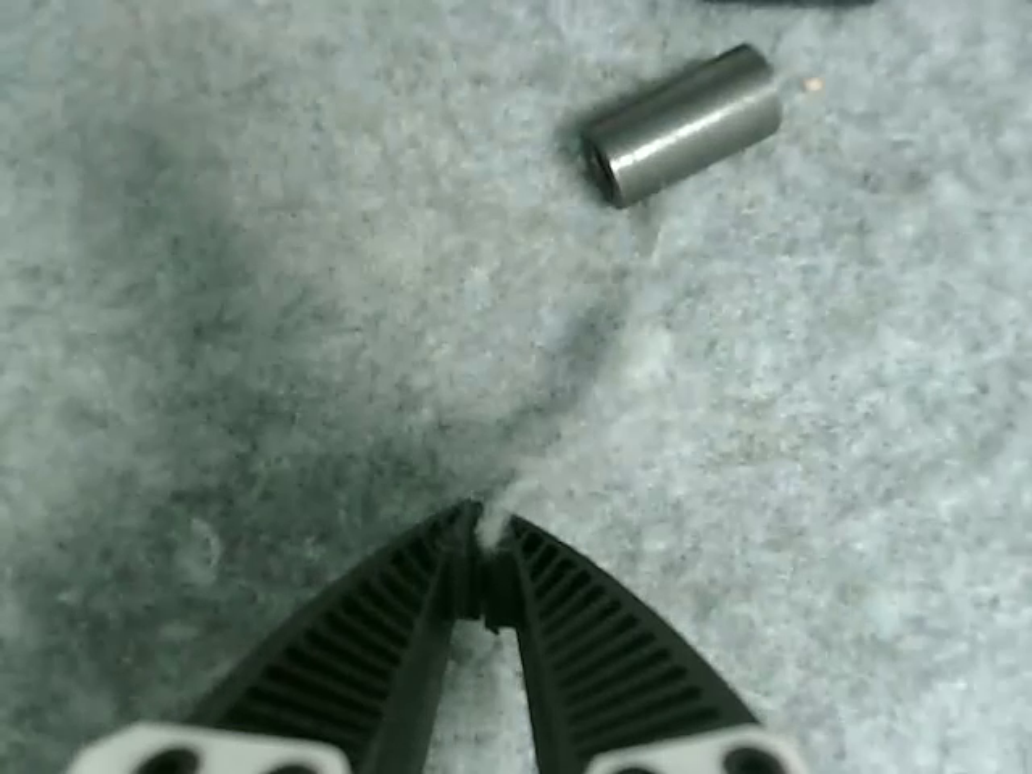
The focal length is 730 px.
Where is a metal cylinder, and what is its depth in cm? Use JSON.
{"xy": [681, 124], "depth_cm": 12.9}
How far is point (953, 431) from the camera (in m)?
0.13
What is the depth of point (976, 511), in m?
0.13
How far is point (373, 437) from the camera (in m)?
0.14
